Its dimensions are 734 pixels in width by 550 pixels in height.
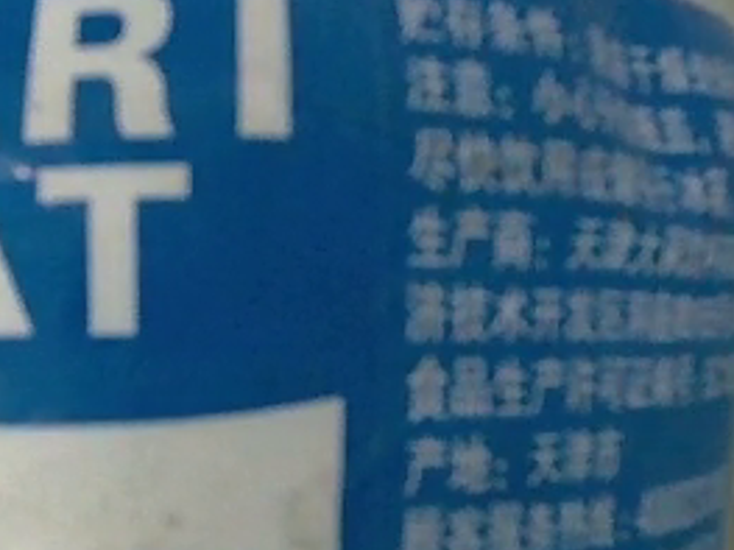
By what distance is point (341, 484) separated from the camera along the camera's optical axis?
5.4 cm

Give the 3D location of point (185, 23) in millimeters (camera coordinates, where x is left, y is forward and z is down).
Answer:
(9, 55, -13)

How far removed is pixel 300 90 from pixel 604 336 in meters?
0.022

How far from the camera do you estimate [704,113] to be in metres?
0.070

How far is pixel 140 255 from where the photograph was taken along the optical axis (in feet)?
0.171

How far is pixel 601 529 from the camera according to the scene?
0.063 meters

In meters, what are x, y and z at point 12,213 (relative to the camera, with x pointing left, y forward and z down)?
(0.017, 0.052, -0.003)

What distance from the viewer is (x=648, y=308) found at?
0.066 metres

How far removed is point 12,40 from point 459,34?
23mm

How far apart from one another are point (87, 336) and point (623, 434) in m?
0.031

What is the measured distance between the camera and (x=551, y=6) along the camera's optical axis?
2.48 inches

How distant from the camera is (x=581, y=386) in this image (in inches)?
2.45

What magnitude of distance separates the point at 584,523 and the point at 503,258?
0.016 meters

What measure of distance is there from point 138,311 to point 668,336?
1.28 inches

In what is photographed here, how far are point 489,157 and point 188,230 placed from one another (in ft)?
0.055

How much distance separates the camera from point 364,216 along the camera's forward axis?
0.183 feet

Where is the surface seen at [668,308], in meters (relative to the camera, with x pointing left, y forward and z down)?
(-0.018, 0.067, 0.002)

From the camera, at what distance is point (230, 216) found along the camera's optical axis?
53mm
